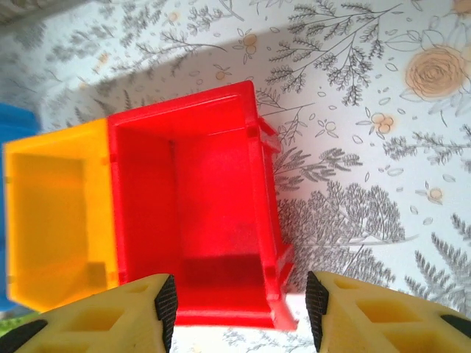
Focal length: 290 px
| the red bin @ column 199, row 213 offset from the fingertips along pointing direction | 16.6cm |
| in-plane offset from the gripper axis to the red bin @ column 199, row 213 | 3.7cm left, 7.7cm down |
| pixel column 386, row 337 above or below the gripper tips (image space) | below |
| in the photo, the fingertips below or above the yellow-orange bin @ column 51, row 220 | below |
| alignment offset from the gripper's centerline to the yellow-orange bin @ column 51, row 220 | 18.4cm left, 8.7cm down |
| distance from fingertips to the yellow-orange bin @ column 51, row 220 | 26.4cm |
